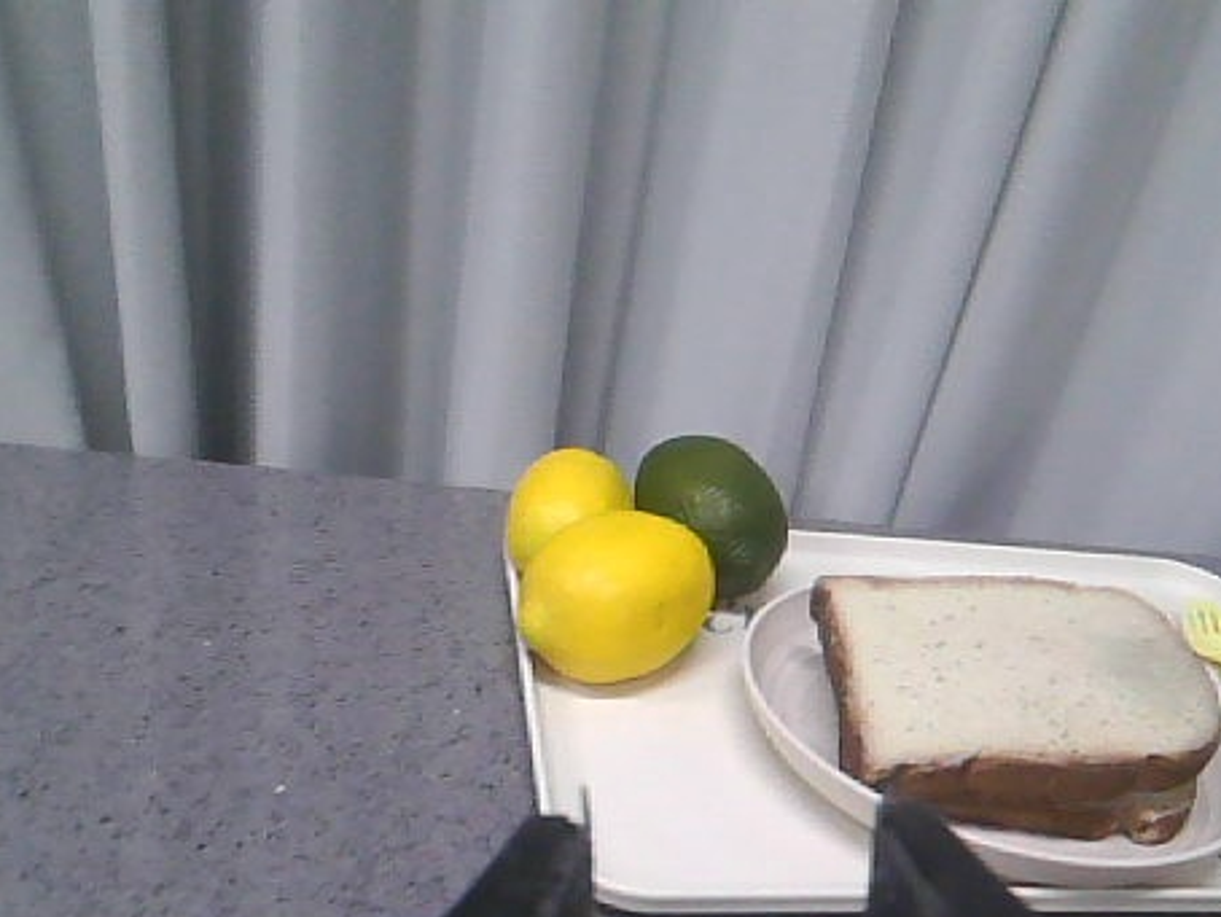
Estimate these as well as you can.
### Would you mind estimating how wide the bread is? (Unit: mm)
134 millimeters

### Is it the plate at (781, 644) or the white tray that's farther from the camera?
The plate

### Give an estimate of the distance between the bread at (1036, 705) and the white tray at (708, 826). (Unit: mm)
121 millimeters

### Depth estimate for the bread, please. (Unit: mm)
457 millimeters

